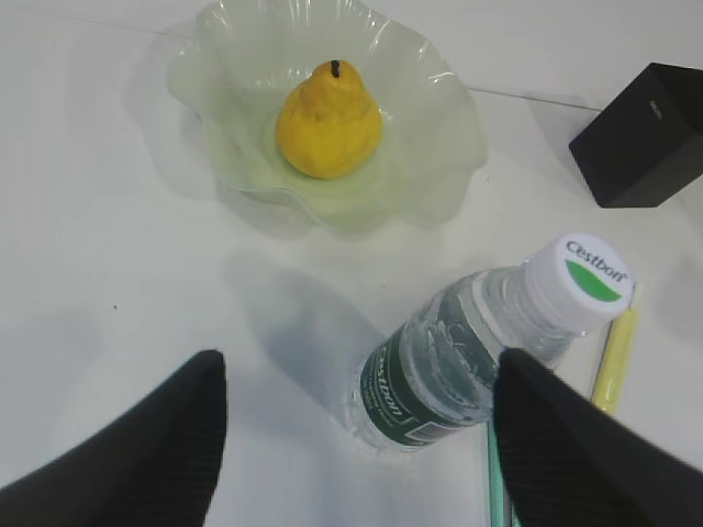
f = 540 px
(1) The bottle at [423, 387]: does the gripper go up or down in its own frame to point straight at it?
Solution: down
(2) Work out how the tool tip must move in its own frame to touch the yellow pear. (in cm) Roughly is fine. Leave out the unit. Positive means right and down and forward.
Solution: (-2, -2, +25)
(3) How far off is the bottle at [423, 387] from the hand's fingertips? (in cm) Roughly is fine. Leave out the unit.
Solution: 13
